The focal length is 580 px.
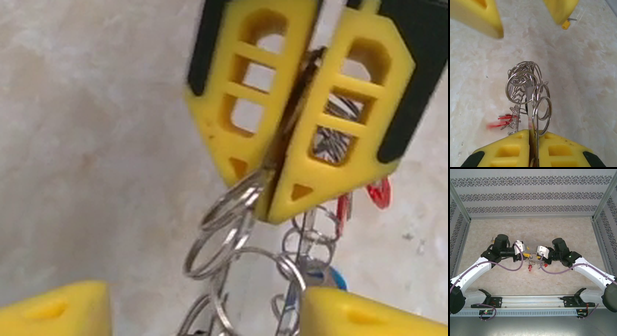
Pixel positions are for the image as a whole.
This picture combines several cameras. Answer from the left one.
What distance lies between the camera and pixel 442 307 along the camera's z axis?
317 mm

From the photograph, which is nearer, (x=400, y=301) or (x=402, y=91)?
(x=402, y=91)

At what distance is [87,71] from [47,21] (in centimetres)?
8.4

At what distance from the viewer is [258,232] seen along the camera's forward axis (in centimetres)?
35.6

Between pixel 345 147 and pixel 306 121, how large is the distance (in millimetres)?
13

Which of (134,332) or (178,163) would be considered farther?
(178,163)

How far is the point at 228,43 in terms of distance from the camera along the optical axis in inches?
5.35

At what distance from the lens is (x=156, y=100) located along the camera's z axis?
0.428 metres

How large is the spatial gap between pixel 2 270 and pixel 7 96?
15.4cm

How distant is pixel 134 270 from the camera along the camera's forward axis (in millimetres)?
355

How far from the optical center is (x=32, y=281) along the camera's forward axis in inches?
14.21

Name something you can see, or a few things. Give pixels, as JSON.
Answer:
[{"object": "red tag", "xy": [379, 192]}, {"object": "keyring", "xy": [229, 245]}]

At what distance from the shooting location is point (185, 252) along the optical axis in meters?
0.357

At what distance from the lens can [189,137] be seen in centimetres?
40.4

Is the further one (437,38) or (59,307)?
(437,38)

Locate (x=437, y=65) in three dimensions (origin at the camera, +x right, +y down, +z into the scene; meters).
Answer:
(0.047, -0.023, 0.127)

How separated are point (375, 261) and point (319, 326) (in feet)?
0.860

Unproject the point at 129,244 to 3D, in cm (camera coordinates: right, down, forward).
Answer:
(-5.9, 4.7, 36.5)
